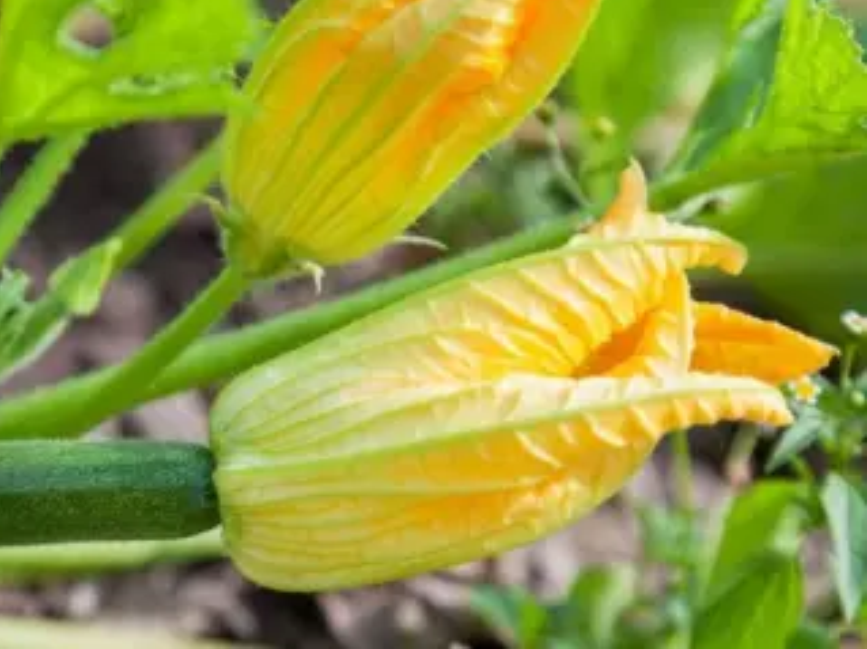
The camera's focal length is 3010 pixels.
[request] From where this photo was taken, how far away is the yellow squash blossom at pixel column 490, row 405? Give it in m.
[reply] roughly 0.57 meters
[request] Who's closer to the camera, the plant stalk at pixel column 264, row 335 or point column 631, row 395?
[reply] point column 631, row 395
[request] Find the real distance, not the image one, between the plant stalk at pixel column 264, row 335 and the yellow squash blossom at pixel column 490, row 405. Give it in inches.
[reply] roughly 5 inches
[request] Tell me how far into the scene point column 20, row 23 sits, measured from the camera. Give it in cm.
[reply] roughly 56 centimeters
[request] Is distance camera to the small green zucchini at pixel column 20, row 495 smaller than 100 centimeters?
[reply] yes
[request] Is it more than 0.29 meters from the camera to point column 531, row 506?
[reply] yes
